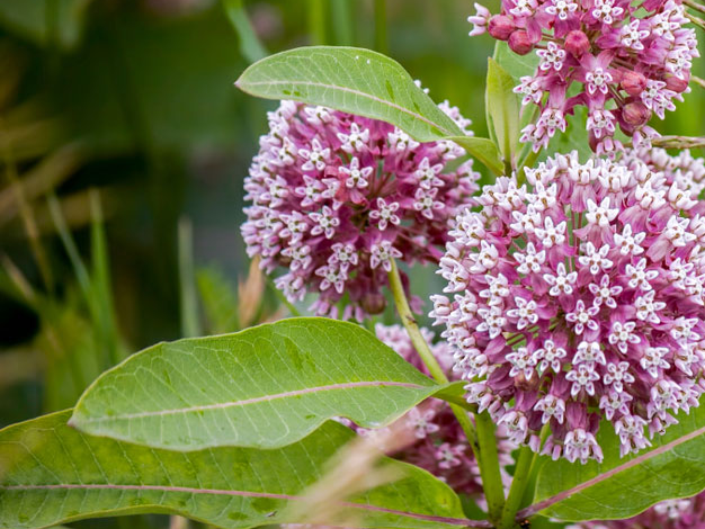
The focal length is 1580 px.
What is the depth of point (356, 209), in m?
0.445
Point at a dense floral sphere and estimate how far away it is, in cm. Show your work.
Location: (586, 304)
Edge pixels: (577, 459), (595, 158)
Size in the image = √((595 − 577)² + (459 − 158)²) = 302 px
Physical size ≈ 7.8 cm
Distance from the camera = focal length × physical size ÷ size in the image = 1580 × 7.8 ÷ 302 = 40.8 cm
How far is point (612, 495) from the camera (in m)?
0.425
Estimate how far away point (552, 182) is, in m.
0.429
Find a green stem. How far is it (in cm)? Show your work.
Location: (426, 350)
Edge pixels: (392, 260), (478, 454)
Size in the image = √((478 − 392)² + (454 − 260)²) = 212 px
Physical size ≈ 5.9 cm
Distance from the camera = focal length × physical size ÷ size in the image = 1580 × 5.9 ÷ 212 = 44.0 cm
